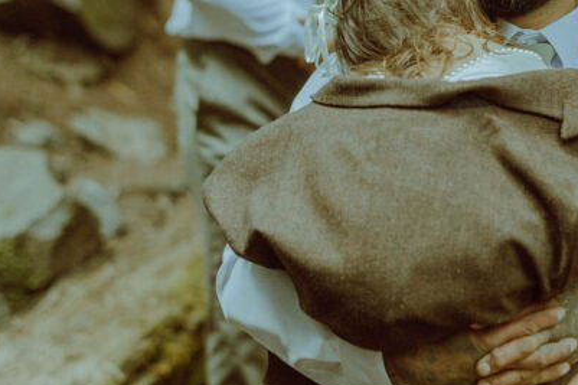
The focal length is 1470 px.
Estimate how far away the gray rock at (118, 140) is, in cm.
587.1
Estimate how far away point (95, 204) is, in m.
5.289
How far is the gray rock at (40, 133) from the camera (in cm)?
564.1
